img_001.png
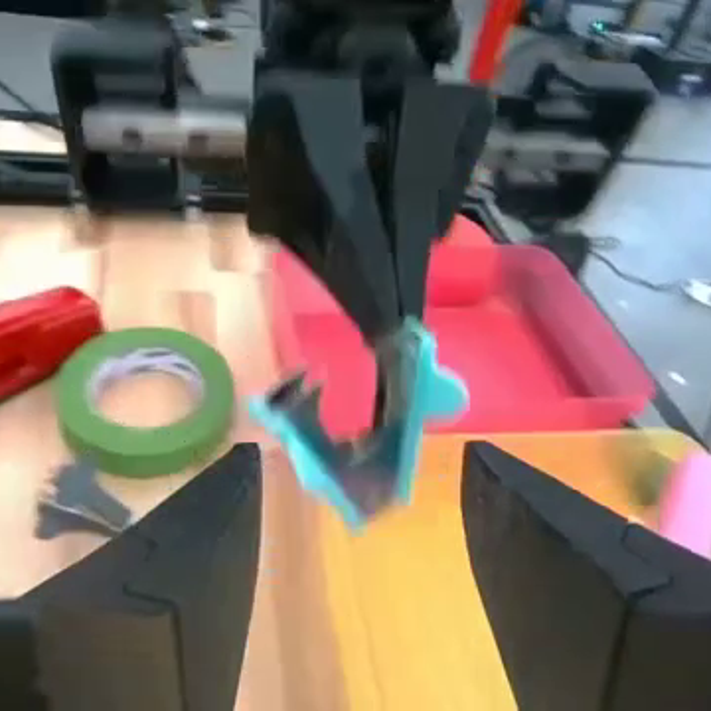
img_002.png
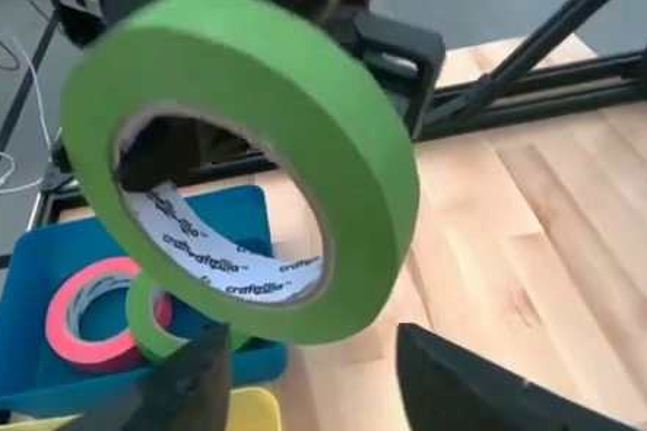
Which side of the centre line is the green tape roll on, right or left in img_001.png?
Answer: left
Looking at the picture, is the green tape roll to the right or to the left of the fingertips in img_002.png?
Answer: left
